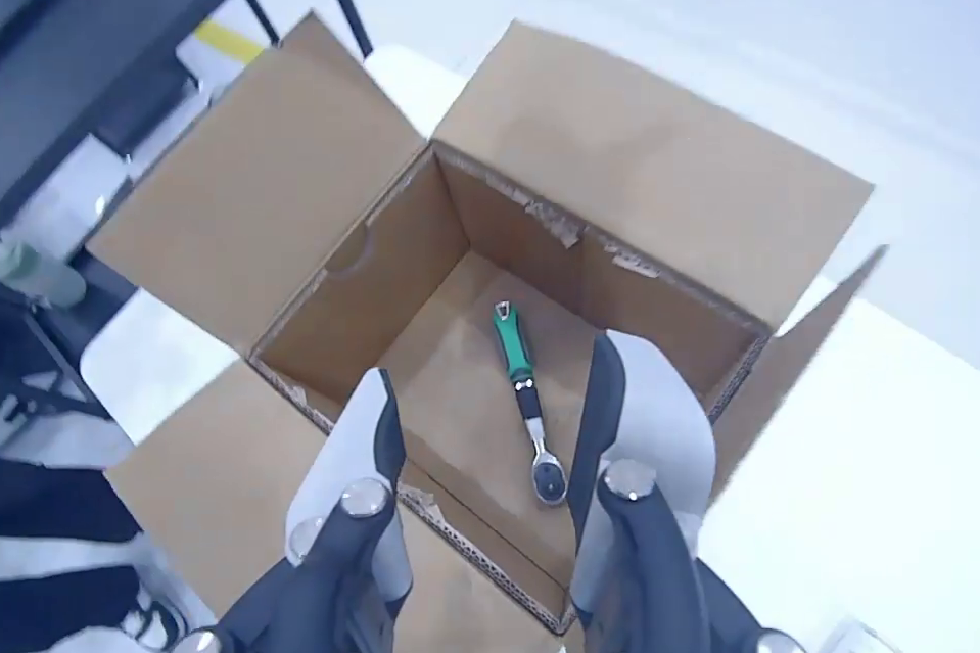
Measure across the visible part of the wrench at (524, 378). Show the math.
True size ≈ 20.0 cm
Edge pixels: (505, 301), (555, 505)
Apparent size = sqrt((555 - 505)^2 + (505 - 301)^2) = 210 px
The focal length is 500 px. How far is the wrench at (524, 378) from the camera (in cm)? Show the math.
Depth = focal length * true size / apparent size = 500 * 20.0 / 210 = 47.6 cm
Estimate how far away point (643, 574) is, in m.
0.071
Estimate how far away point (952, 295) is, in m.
1.153
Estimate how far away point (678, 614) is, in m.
0.066
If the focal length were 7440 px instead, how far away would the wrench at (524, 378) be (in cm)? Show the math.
Depth = focal length * true size / apparent size = 7440 * 20.0 / 210 = 708.6 cm
